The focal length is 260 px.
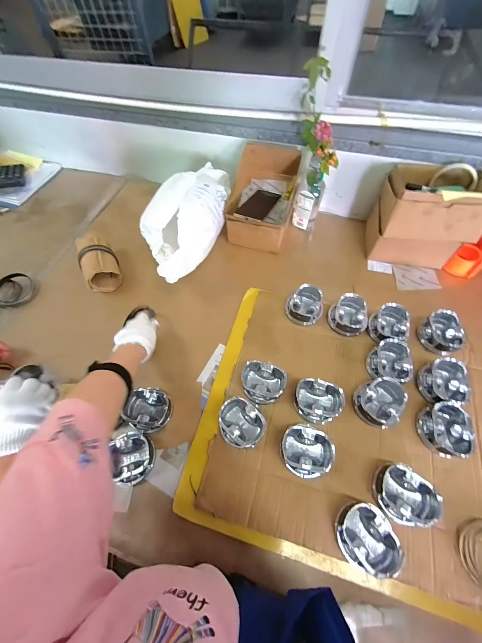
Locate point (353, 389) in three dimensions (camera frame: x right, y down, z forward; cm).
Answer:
(22.7, 13.8, 53.2)

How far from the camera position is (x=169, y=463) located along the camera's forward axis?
1.584ft

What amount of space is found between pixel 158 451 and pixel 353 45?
858mm

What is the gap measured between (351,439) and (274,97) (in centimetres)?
74.1

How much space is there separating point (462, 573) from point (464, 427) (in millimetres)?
214

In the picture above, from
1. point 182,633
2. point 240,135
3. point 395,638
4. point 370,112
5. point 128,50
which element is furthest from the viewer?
point 128,50

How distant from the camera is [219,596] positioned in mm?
226

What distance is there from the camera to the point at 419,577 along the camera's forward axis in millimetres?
398

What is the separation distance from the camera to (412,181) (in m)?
0.625

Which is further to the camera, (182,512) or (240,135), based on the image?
(240,135)

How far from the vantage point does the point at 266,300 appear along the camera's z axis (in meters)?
0.642

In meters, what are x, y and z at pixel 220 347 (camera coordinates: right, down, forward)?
(-0.048, 0.059, 0.604)

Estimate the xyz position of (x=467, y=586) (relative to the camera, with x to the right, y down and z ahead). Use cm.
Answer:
(33.5, 39.2, 38.9)

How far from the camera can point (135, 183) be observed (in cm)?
87.2

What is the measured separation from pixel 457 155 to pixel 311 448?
71.1 centimetres

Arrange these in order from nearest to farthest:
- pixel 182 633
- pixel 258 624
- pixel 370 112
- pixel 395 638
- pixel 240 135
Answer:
1. pixel 182 633
2. pixel 258 624
3. pixel 395 638
4. pixel 370 112
5. pixel 240 135

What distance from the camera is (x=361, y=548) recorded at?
38.0 cm

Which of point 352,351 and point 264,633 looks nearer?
point 264,633

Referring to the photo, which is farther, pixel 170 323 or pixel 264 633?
pixel 170 323

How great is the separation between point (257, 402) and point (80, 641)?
376 millimetres

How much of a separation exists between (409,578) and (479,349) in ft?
1.472

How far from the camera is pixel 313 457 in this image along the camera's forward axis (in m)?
0.471

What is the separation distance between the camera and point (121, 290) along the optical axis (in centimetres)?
68.0
